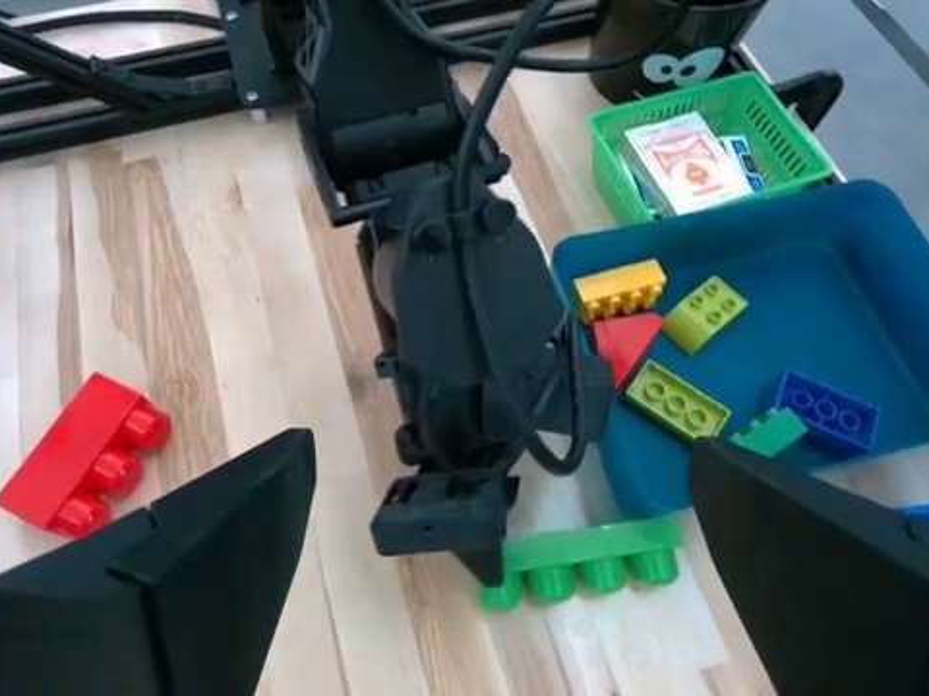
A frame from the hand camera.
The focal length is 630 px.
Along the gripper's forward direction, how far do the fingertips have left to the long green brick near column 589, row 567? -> The long green brick near column 589, row 567: 20.9 cm.
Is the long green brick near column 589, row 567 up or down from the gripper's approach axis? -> It's down in the gripper's frame.
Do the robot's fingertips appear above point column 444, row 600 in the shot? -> Yes.
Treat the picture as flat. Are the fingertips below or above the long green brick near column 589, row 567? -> The fingertips appear above the long green brick near column 589, row 567 in the picture.
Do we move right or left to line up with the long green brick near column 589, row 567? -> Going by the photo, right.
